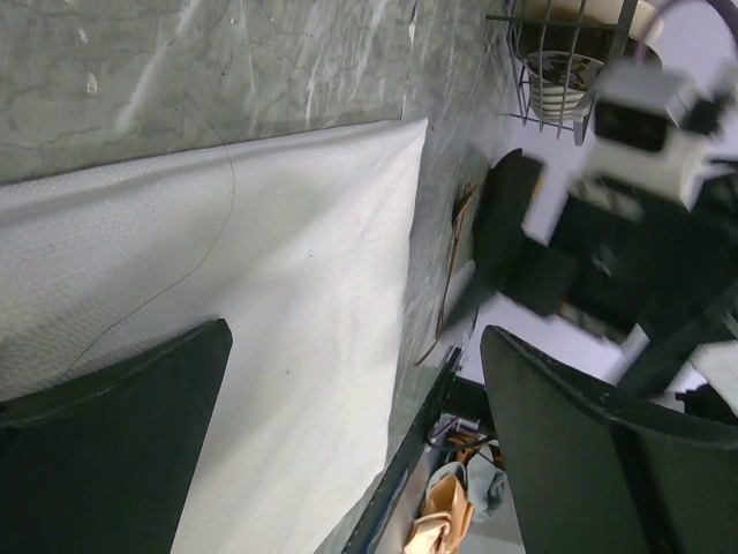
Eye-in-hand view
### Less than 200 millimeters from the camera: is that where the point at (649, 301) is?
Nope

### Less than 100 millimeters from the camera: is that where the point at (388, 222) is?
Nope

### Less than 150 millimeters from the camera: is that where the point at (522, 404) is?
Yep

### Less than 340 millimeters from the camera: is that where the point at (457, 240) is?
Nope

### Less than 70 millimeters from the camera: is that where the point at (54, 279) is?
Nope

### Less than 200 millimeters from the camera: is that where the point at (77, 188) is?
Yep

